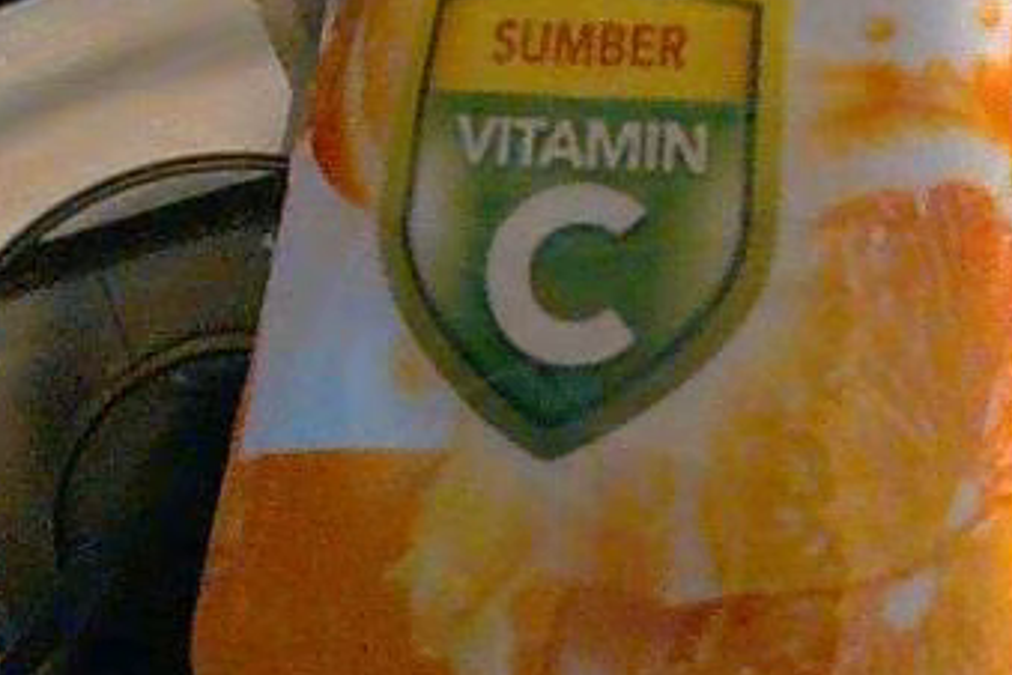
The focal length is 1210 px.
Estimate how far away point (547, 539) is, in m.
0.059
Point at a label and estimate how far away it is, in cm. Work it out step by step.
Pixel: (568, 240)
Opposite edges: (390, 193), (771, 219)
Size in pixels = sqrt((771 - 390)**2 + (219 - 193)**2) = 382 px
Physical size ~ 2.0 cm
Distance from the camera = focal length * physical size / size in pixels = 1210 * 2.0 / 382 = 6.3 cm
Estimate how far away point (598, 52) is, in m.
0.062
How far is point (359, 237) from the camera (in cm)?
6.3
